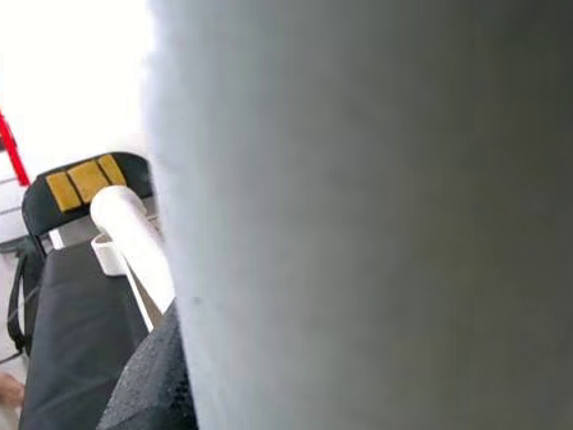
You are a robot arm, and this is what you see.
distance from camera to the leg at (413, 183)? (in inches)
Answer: I'd estimate 1.7 in.
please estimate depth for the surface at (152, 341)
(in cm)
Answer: It's 7.1 cm away.
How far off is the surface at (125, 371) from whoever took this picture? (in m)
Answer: 0.070 m.
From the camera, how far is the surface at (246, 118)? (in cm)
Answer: About 4.4 cm from the camera.
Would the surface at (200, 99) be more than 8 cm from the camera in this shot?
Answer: no
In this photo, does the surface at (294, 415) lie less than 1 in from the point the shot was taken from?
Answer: no
